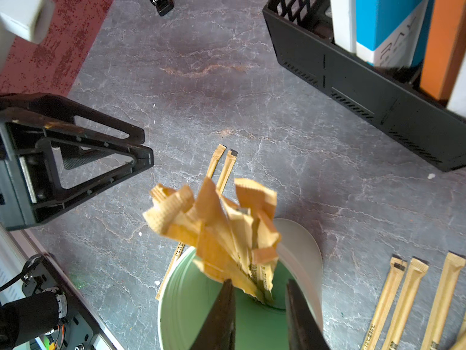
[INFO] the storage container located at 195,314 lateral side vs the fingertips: left
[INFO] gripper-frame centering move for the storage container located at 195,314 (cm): 5.6 to the left; 8.3 down
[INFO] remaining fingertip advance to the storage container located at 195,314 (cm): 4.1
